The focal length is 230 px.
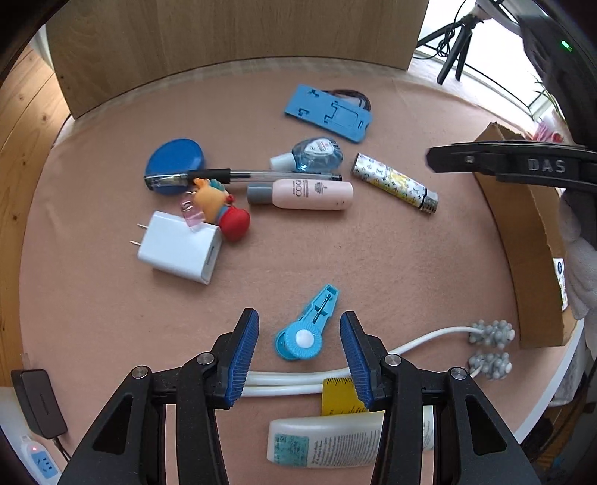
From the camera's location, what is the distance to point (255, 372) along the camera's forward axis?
0.420 ft

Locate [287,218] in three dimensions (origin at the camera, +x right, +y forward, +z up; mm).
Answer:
(-7, 162, 25)

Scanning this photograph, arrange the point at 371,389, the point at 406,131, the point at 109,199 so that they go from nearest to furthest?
the point at 371,389 → the point at 109,199 → the point at 406,131

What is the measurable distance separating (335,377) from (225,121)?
0.746 ft

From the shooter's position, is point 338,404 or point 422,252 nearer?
point 338,404

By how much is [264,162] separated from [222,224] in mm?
67

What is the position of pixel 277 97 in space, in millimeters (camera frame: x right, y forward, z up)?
(-22, 202, 163)

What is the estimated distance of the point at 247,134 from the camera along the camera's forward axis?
0.18 metres

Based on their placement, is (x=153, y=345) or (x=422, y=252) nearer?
(x=153, y=345)

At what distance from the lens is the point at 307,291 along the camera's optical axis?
0.490ft

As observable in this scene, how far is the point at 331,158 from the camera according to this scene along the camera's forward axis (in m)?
0.17

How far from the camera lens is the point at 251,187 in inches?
5.93

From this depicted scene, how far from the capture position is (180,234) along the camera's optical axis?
12.7 centimetres

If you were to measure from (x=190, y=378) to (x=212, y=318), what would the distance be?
78mm

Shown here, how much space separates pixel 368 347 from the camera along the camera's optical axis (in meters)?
0.08

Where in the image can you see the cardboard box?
(530, 238)

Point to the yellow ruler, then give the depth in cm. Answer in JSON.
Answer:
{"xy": [338, 397], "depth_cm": 12.0}

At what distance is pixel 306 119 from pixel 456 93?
0.37 metres

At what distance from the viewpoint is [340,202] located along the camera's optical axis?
15.4 cm
